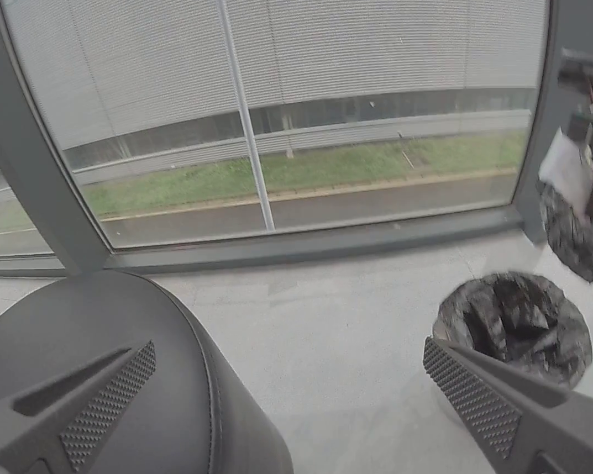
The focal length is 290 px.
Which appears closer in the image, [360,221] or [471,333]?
[471,333]

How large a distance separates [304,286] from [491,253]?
1.863 ft

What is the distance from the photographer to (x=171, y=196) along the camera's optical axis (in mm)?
785

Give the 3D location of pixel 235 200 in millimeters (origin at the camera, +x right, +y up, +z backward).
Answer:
(-175, 103, -802)

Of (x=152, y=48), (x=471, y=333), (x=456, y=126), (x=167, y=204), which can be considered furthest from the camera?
(x=167, y=204)

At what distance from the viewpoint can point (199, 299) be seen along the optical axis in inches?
30.90

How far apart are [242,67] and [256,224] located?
17.76 inches

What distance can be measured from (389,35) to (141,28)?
0.567 m

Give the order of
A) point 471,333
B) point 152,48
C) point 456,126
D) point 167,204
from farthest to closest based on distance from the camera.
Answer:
point 167,204 → point 456,126 → point 152,48 → point 471,333

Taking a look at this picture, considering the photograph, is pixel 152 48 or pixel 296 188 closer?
pixel 152 48

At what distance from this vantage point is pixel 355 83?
60.3cm

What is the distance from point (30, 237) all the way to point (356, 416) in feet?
4.226

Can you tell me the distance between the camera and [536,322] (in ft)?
1.331

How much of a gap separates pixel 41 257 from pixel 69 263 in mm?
381

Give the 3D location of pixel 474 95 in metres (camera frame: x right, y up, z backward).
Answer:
(0.470, 0.357, -0.618)

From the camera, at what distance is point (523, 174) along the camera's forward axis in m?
0.753

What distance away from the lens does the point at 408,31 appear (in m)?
0.521

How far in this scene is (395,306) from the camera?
27.56 inches

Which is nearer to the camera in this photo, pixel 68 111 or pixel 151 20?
pixel 151 20

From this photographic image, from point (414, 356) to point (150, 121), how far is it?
2.778 feet

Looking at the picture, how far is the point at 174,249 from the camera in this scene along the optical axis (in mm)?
885

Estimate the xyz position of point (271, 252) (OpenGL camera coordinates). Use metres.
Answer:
(-0.073, -0.047, -0.833)

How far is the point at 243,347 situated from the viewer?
0.668 m
